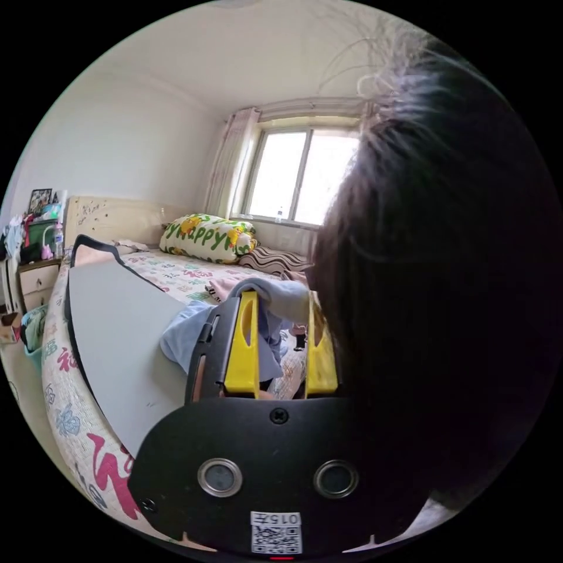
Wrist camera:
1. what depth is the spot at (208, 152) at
1866 mm
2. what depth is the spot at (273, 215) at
1995 mm
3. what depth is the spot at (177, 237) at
1423 mm
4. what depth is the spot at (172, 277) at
839 mm
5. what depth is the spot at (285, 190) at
1882 mm
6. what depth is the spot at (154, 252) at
1380 mm
